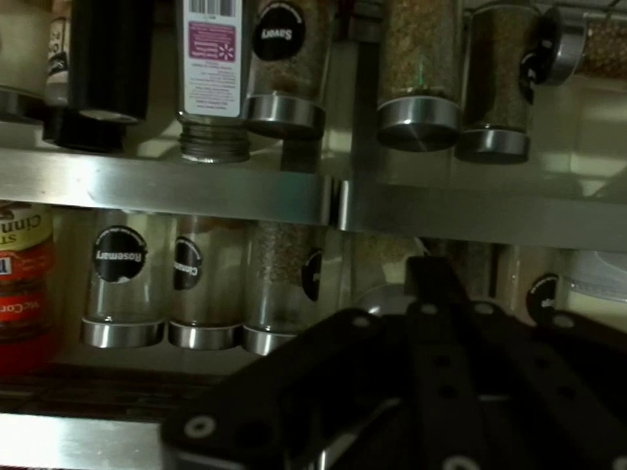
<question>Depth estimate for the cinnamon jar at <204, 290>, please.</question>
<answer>Approximately 0.276m.</answer>
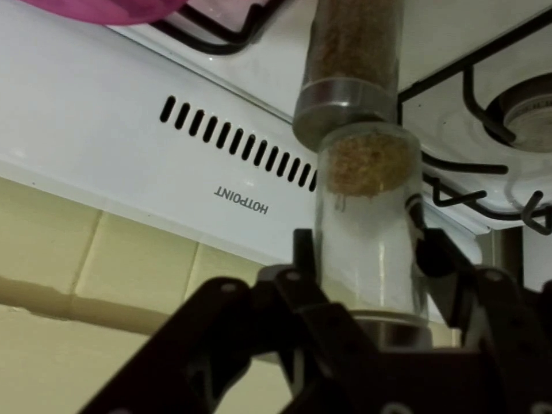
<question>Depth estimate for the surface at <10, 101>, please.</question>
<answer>Approximately 0.249m.</answer>
